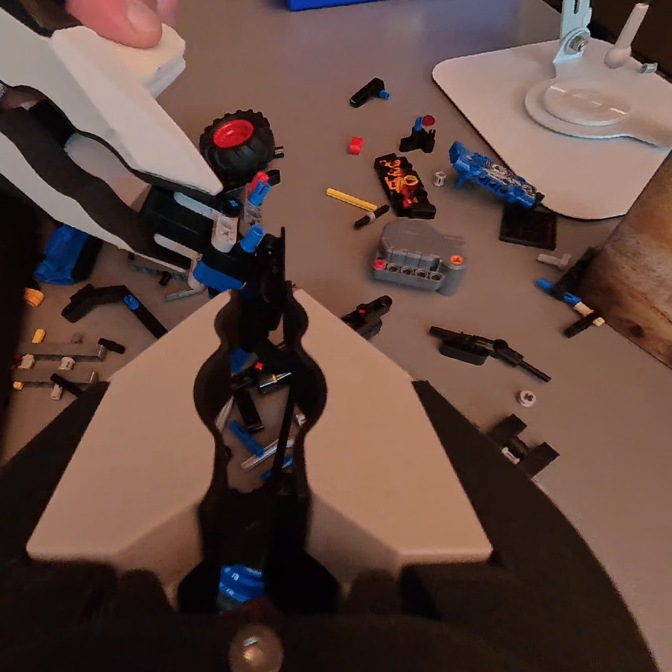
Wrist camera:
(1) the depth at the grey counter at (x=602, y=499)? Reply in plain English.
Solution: Estimated at 223 mm.
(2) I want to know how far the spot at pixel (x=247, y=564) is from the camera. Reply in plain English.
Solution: 178 mm or so.
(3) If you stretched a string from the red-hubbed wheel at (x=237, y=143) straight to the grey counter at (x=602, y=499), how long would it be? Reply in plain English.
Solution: About 302 mm apart.
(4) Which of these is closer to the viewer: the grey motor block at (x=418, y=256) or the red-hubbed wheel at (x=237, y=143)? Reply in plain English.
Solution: The grey motor block is nearer the lens.
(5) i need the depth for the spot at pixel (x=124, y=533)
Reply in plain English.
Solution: The spot at pixel (x=124, y=533) sits about 61 mm away.
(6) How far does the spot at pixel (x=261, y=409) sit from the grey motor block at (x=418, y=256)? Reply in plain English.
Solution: 123 mm
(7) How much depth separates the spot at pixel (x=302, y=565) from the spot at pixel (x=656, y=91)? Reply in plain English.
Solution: Roughly 222 mm.
